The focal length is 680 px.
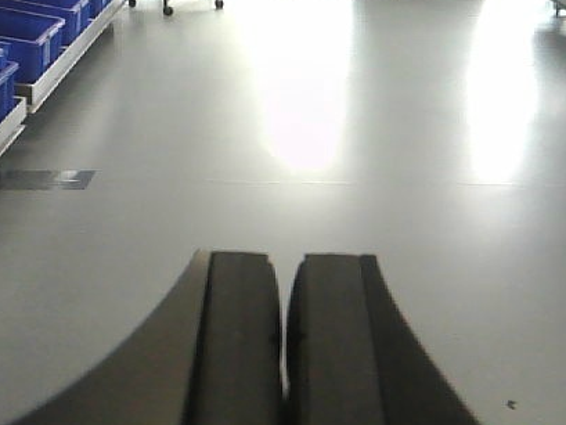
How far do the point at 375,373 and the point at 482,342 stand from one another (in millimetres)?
1518

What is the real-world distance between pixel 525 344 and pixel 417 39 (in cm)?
232.1

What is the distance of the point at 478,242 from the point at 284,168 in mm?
665

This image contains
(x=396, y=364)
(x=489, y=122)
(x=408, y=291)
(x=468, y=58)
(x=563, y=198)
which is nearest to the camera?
(x=396, y=364)

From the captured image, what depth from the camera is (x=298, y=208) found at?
2000mm

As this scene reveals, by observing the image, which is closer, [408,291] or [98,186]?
[408,291]

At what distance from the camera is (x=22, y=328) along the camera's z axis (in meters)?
1.541

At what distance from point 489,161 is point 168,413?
7.592 ft

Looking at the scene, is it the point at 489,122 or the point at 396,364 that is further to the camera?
the point at 489,122

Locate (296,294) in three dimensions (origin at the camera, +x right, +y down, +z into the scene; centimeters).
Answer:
(0.2, 1.3, 10.9)

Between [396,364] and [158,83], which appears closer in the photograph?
[396,364]

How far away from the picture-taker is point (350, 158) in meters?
2.286

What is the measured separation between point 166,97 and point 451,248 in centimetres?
144.5

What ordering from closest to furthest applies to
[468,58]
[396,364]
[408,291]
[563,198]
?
[396,364] < [408,291] < [563,198] < [468,58]

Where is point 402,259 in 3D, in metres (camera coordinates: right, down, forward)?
(0.302, 0.118, 1.782)

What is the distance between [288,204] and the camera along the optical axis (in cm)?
201.6

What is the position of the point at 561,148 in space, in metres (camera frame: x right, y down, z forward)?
(0.940, -0.218, 2.357)

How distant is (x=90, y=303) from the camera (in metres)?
1.612

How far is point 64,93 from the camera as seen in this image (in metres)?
2.821

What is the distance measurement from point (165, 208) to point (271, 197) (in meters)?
0.316

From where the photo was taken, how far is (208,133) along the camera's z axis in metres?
2.468

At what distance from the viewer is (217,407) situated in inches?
3.33

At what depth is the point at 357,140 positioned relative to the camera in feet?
7.914
